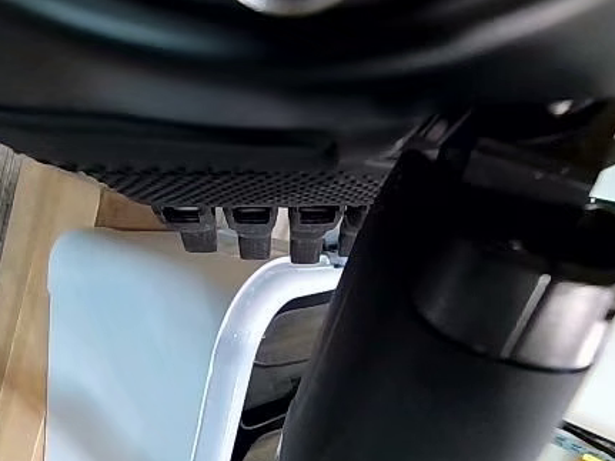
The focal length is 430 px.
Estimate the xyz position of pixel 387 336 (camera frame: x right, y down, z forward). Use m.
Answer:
(0.011, 0.015, 0.061)

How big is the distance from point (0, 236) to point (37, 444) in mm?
281

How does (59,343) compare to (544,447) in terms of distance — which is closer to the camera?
(544,447)

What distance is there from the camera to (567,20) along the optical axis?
4.5 centimetres

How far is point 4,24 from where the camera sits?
0.156ft

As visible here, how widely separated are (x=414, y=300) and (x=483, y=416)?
20mm

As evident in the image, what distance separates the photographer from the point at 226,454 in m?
0.32

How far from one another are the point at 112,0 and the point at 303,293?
0.904ft

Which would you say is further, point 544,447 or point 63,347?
point 63,347

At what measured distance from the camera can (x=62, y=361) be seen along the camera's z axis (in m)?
0.48

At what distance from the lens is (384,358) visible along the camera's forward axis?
62mm

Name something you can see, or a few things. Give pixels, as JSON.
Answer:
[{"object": "flat tan board", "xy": [0, 373]}]

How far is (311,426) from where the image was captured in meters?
0.07

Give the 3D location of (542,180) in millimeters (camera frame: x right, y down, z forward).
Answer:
(29, -6, 56)

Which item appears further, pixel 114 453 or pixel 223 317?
pixel 114 453

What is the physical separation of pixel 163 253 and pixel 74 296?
0.513 ft

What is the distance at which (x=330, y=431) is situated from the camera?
0.07 meters

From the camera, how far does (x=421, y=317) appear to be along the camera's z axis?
2.29 inches
